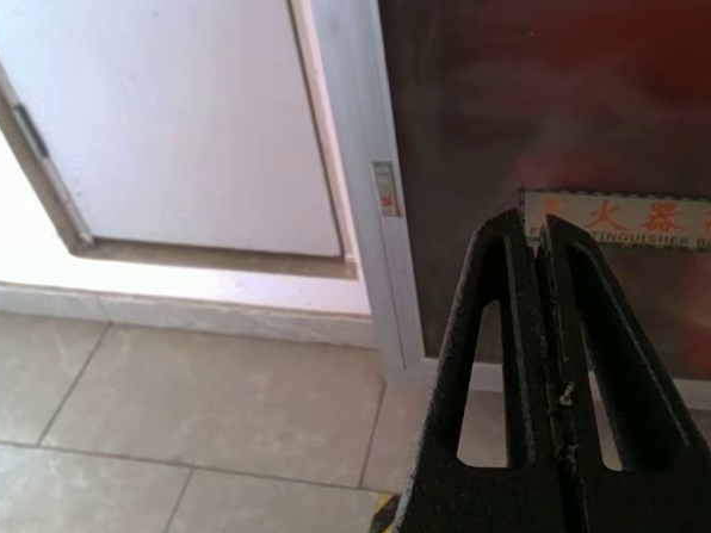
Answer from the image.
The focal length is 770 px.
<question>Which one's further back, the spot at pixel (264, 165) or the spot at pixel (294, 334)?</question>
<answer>The spot at pixel (294, 334).</answer>
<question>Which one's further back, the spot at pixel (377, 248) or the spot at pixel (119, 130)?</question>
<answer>The spot at pixel (119, 130).</answer>
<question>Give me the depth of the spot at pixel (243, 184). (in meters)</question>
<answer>Looks like 1.34 m.</answer>
